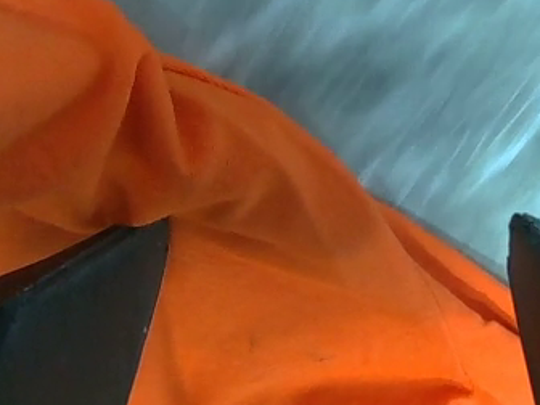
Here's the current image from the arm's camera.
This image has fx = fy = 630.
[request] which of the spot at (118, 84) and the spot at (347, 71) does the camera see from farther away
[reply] the spot at (347, 71)
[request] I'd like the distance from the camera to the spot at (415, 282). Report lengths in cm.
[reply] 18.7 centimeters
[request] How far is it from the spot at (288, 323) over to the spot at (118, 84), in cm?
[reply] 8.8 centimeters
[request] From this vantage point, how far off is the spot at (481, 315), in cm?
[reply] 20.9 centimeters
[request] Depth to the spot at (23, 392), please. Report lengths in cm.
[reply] 9.7 centimeters
